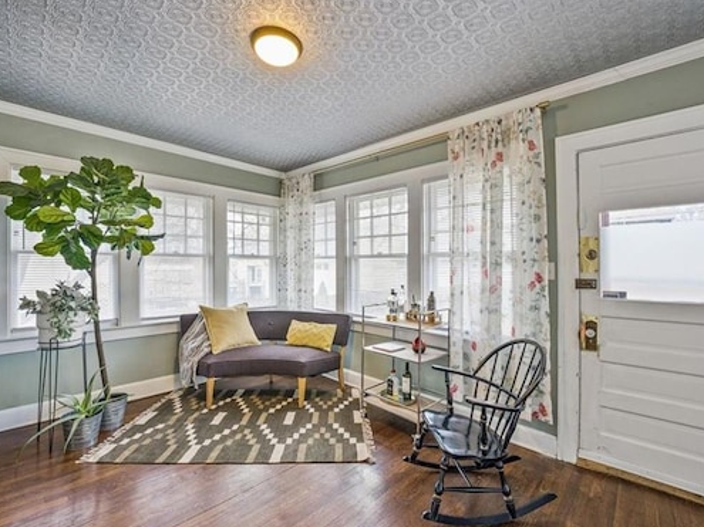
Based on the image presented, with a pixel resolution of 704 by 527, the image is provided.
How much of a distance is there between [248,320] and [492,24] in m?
3.35

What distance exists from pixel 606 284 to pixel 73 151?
437 cm

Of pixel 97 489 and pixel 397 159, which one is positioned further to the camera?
pixel 397 159

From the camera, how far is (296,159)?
13.9 feet

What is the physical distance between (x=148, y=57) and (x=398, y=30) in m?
1.54

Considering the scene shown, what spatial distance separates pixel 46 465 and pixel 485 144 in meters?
3.83

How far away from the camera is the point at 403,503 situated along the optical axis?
1932 mm

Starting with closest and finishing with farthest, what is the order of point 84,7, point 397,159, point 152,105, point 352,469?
point 84,7 < point 352,469 < point 152,105 < point 397,159

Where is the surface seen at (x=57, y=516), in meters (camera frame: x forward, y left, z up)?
(1.83, 1.55, -1.33)

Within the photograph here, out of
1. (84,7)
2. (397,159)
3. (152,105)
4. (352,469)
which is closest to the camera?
(84,7)

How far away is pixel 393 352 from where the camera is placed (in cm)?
292

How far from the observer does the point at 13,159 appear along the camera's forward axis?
288 cm

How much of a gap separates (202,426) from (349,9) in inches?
120

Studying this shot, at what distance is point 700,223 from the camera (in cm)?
198

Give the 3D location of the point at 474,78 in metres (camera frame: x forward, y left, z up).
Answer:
(2.45, -0.84, 1.27)

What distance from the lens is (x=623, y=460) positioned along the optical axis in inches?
86.1

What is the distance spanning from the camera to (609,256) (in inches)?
89.2

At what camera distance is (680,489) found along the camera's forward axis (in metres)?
2.00

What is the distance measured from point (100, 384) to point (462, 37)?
399 cm

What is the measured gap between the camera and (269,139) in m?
3.59

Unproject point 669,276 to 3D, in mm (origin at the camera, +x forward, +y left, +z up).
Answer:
(2070, -1869, -79)

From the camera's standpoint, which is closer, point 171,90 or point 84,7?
point 84,7

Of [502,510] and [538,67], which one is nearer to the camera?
[502,510]
